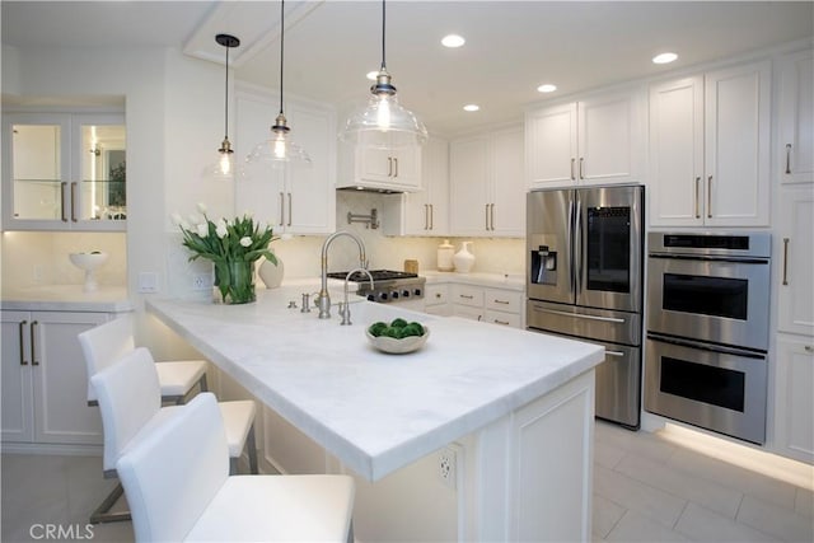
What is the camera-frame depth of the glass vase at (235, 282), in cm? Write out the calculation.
Edges: (235, 260), (235, 304)
Real size parallel to the image plane ≈ 25.5 cm
Size in pixels = 304 - 260 = 44 px
Focal length ≈ 440 px
Distance = focal length · real size / size in pixels = 440 · 25.5 / 44 = 255.0 cm
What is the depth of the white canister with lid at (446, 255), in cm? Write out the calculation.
Edges: (446, 239), (446, 271)
Real size parallel to the image plane ≈ 36.4 cm
Size in pixels = 271 - 239 = 32 px
Distance = focal length · real size / size in pixels = 440 · 36.4 / 32 = 500.5 cm
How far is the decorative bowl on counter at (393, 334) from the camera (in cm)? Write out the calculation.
Edges: (366, 333), (429, 333)
Real size parallel to the image plane ≈ 21.5 cm
Size in pixels = 429 - 366 = 63 px
Distance = focal length · real size / size in pixels = 440 · 21.5 / 63 = 150.2 cm
